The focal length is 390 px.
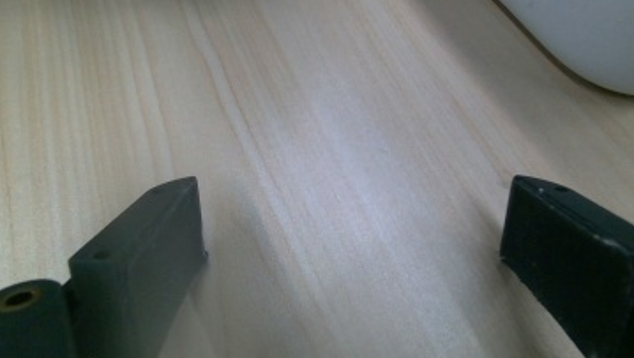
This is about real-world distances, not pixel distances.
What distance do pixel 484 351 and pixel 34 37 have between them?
0.183m

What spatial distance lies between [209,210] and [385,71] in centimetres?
7.5

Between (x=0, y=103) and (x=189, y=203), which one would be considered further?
(x=0, y=103)

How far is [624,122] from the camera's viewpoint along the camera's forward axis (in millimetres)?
120

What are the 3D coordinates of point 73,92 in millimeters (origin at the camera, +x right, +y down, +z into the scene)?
(-84, -30, 131)

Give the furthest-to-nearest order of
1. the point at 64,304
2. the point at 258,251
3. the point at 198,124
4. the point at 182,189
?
the point at 198,124, the point at 258,251, the point at 182,189, the point at 64,304

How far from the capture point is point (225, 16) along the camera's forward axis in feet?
0.484

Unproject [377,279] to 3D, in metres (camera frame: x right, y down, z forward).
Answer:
(0.015, 0.026, 0.098)

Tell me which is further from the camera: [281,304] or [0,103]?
[0,103]

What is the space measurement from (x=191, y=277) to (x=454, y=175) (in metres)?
0.077

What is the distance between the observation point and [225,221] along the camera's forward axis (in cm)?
10.7

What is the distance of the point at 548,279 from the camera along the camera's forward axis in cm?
7.6

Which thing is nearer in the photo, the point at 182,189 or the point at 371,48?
the point at 182,189

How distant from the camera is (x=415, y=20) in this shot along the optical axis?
144mm

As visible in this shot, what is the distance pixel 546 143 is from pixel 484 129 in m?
0.019

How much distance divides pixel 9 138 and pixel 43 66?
0.103ft

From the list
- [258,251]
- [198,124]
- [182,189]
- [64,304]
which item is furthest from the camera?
[198,124]

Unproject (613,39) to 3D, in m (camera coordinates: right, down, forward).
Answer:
(0.085, -0.040, 0.108)

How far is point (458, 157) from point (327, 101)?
4.5cm

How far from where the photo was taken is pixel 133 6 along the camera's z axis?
152 mm

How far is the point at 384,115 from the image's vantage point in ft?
0.404

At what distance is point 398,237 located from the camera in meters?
0.103

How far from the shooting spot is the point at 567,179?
0.363 ft
